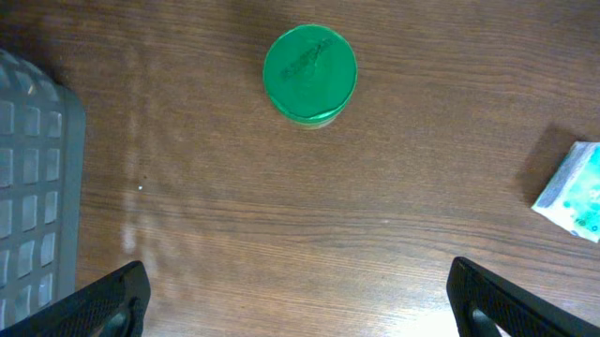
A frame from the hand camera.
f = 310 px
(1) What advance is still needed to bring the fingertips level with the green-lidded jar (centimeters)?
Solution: 14.8
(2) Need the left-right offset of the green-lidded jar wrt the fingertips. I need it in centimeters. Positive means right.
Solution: +0.7
